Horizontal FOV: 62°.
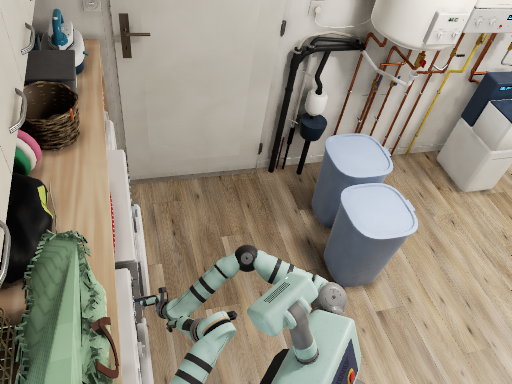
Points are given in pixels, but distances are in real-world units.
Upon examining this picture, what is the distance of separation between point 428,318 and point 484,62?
1.827 m

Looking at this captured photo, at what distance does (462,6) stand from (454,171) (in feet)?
5.224

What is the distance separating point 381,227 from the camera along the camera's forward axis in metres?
2.209

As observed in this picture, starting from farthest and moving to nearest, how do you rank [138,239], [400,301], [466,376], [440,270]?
1. [440,270]
2. [400,301]
3. [466,376]
4. [138,239]

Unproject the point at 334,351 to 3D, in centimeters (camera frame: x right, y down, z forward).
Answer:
(22.2, 45.1, 121.4)

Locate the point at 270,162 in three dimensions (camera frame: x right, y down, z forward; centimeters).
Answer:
(10.5, -21.3, 310.1)

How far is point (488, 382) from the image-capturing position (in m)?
2.290

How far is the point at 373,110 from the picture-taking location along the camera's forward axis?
3.072 meters

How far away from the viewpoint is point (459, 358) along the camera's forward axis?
2.361 m

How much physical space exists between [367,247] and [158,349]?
3.910 feet

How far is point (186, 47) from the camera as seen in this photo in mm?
2305

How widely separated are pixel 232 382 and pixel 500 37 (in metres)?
2.756

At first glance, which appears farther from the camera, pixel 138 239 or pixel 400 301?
pixel 400 301

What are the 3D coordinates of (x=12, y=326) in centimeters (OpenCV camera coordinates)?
(-64.1, 35.4, 112.9)

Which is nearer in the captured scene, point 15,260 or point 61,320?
point 61,320

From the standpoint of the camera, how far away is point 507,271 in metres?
2.828

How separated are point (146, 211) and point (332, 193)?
118.7 cm

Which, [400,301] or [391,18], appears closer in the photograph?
[391,18]

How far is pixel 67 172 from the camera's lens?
5.016 ft

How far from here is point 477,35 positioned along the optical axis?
2818 mm

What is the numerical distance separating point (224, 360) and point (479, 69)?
2.611 metres

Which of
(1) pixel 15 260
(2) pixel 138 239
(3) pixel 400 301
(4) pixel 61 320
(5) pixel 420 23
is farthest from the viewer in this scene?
(3) pixel 400 301

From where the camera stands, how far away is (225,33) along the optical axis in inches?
90.79
